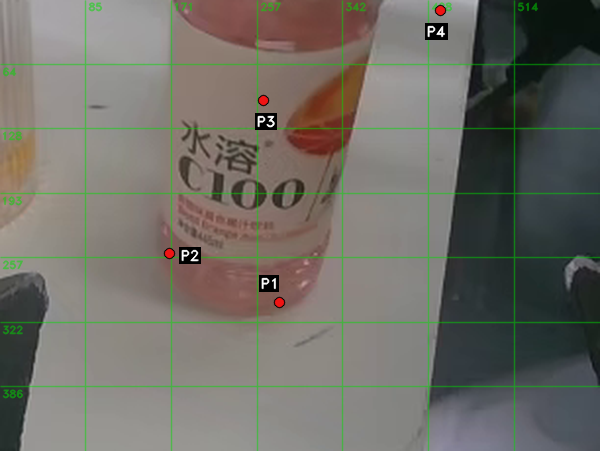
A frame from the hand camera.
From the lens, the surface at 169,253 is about 26.2 centimeters away.
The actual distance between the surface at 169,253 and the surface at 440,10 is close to 28.2 centimeters.
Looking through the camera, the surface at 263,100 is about 20.8 centimeters away.
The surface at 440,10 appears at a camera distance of 47.2 centimeters.
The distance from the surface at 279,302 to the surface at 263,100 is 8.3 centimeters.
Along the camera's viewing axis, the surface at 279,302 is 26.6 centimeters out.
